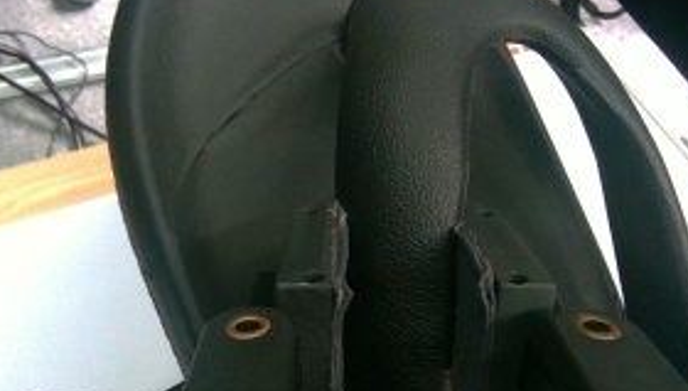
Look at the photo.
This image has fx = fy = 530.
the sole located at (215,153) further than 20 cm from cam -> no
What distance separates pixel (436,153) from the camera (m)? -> Roughly 0.093 m.
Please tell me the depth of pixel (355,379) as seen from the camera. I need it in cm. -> Close to 8.9 cm.
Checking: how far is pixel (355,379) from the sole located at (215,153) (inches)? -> Close to 2.6 in.
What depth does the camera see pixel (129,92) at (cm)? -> I'd say 11.8 cm.
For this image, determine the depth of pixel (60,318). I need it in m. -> Roughly 0.341 m from the viewpoint.
